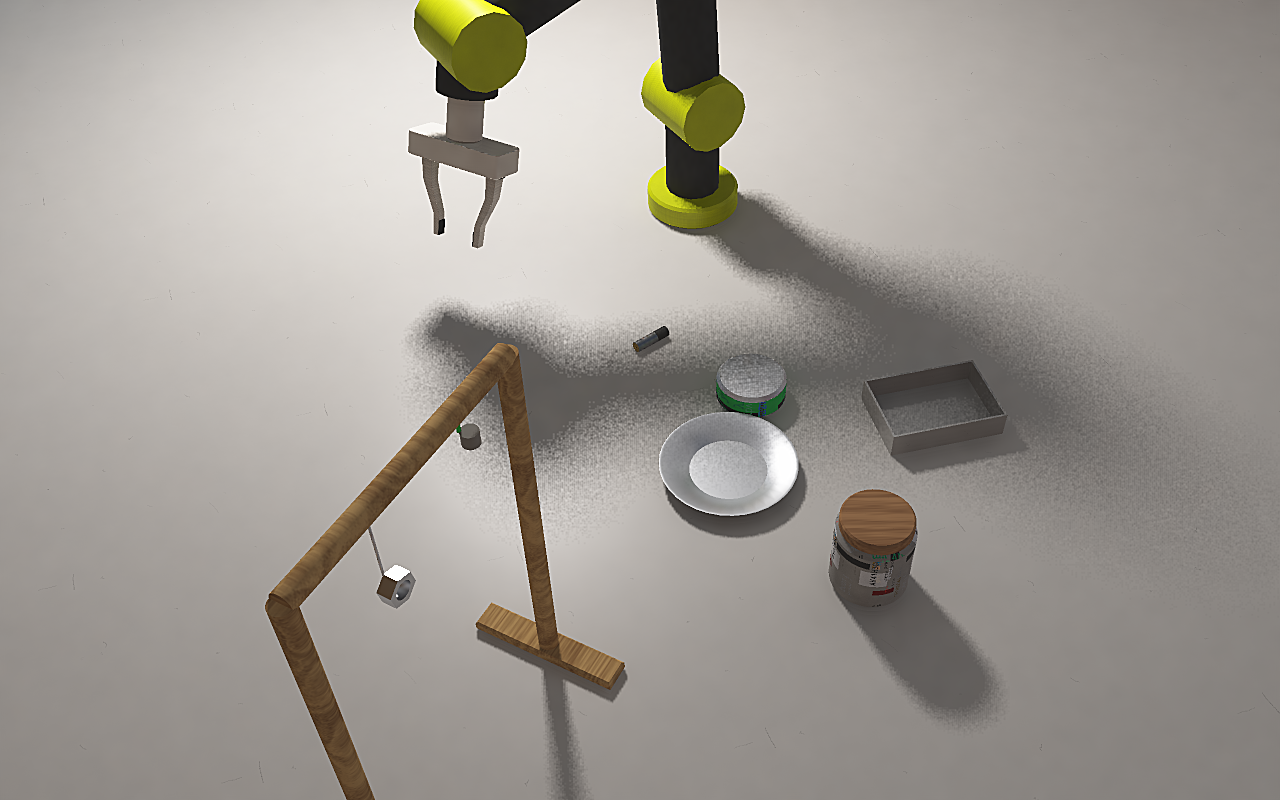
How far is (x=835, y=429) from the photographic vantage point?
1.443 m

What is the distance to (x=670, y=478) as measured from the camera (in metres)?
1.376

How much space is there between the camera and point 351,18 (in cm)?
221.0

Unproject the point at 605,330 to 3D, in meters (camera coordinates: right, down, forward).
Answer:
(-0.045, -0.091, 1.581)

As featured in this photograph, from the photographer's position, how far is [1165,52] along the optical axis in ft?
6.680

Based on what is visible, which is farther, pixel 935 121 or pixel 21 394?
pixel 935 121

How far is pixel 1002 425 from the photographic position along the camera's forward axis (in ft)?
4.654

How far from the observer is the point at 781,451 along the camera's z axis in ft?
4.603

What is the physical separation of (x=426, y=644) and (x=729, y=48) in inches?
49.75

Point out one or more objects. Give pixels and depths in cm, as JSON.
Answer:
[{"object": "cap", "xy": [470, 436], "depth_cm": 91.4}, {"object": "plate", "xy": [728, 463], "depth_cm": 140.4}]

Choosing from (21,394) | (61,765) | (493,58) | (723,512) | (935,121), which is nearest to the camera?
(61,765)

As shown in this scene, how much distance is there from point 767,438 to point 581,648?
0.354m

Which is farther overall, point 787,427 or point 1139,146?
point 1139,146

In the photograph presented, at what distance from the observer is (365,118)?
6.451ft

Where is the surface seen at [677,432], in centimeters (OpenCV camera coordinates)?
(4.4, 3.8, 142.5)

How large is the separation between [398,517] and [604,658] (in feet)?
1.018

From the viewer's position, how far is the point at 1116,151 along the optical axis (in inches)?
72.23

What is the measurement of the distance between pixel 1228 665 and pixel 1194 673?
0.122 ft
